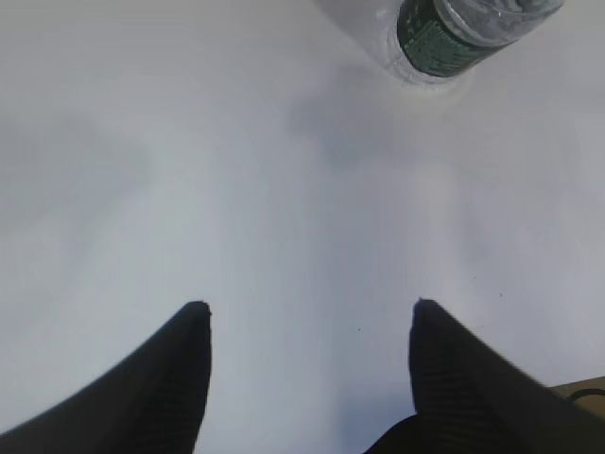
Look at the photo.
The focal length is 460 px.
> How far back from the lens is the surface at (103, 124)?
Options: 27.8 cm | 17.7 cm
27.8 cm
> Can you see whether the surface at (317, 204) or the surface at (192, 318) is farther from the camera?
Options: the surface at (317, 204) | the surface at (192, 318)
the surface at (317, 204)
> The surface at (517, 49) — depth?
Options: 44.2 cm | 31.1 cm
31.1 cm
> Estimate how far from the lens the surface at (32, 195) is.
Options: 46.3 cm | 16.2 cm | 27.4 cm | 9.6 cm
27.4 cm
